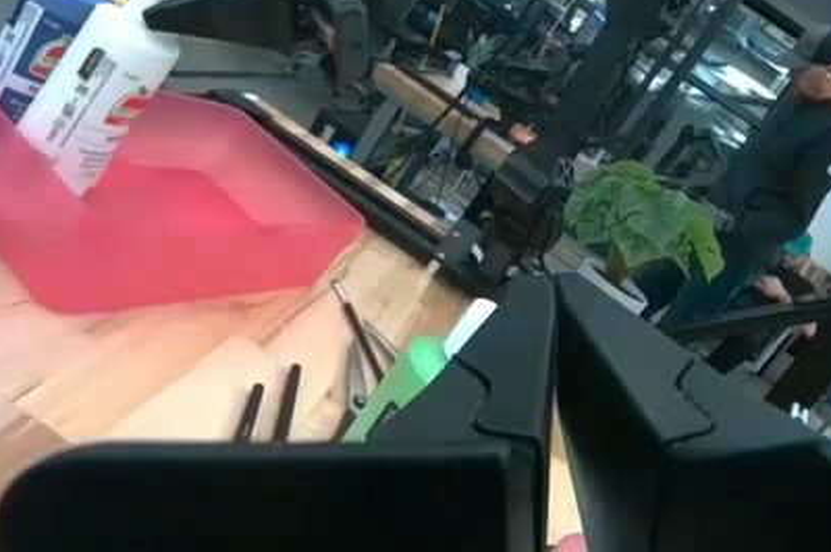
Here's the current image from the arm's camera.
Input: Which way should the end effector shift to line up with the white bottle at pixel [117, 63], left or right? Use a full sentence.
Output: Relative to the end effector, the white bottle at pixel [117, 63] falls on the left.
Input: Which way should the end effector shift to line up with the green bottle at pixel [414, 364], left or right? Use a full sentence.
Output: Relative to the end effector, the green bottle at pixel [414, 364] falls on the left.
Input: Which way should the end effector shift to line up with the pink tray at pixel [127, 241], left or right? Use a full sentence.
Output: Relative to the end effector, the pink tray at pixel [127, 241] falls on the left.
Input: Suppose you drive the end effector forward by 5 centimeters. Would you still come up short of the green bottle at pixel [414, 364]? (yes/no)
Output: yes
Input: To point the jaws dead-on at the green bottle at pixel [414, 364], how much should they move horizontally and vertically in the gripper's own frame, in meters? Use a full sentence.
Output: The alignment correction needed for the green bottle at pixel [414, 364] in the end effector's frame is 0.043 meters to the left and 0.097 meters down.
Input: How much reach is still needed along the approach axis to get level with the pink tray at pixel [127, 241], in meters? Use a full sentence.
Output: The pink tray at pixel [127, 241] lies ahead of the gripper tips, along the gripper axis, by 0.225 meters.
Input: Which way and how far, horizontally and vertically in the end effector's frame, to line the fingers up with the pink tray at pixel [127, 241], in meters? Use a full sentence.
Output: In the end effector's frame, pointing the fingers straight at the pink tray at pixel [127, 241] calls for a shift of 0.207 meters to the left and 0.094 meters down.
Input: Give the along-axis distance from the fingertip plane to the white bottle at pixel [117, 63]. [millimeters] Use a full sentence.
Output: Ignoring sideways offset, the white bottle at pixel [117, 63] is ahead of the fingertips along the gripper's axis by 273 millimeters.
